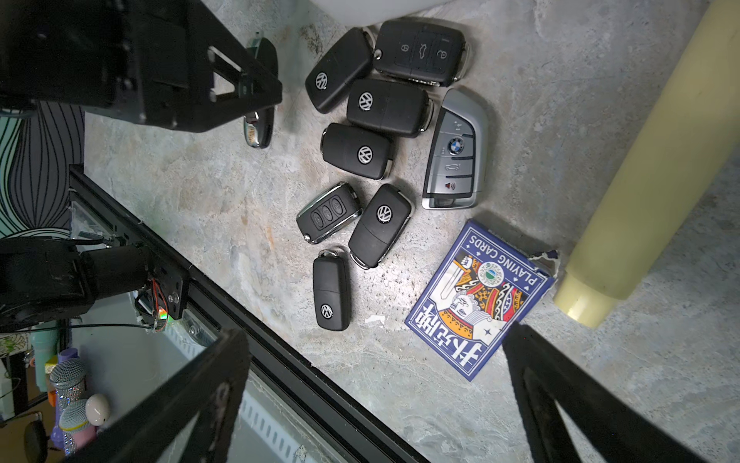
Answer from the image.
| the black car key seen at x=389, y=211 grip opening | 1.3 inches |
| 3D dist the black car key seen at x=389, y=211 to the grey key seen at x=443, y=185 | 1.7 inches |
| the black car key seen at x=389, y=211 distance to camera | 8.0 inches |
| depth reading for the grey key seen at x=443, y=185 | 7.3 inches |
